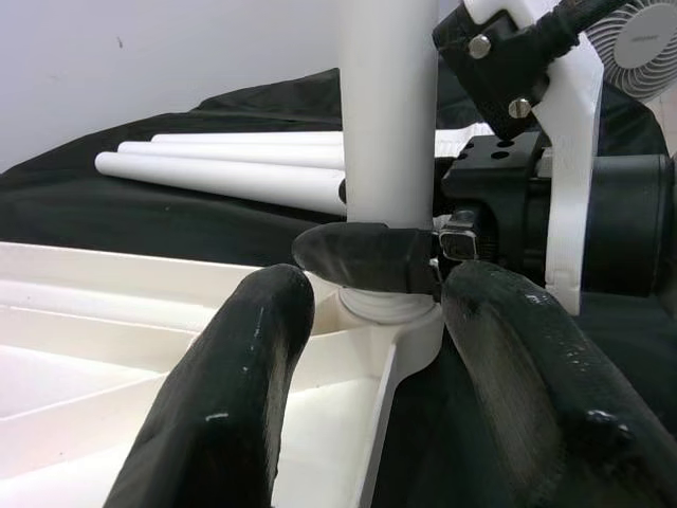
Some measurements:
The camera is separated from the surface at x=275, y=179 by 32.0cm.
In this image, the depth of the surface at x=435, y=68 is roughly 14.6cm.
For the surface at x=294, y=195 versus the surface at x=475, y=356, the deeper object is the surface at x=294, y=195.
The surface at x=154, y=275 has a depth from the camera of 23.1cm.
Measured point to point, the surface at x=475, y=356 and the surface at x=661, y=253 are 7.9cm apart.
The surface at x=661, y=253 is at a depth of 12.2cm.
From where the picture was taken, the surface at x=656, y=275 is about 12.5cm away.
